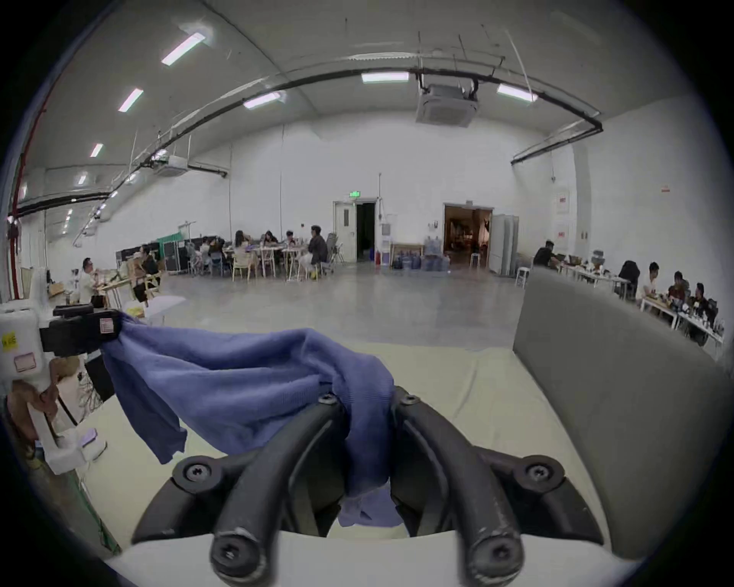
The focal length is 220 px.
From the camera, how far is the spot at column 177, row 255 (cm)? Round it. Approximately 574 cm.
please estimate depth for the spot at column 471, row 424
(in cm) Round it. Somewhere near 62 cm.
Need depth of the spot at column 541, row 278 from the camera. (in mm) It's about 806 mm away.
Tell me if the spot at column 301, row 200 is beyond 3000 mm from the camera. Yes
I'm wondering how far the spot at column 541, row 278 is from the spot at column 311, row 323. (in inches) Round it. Around 98 in, point to point.
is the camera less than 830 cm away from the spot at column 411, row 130 Yes
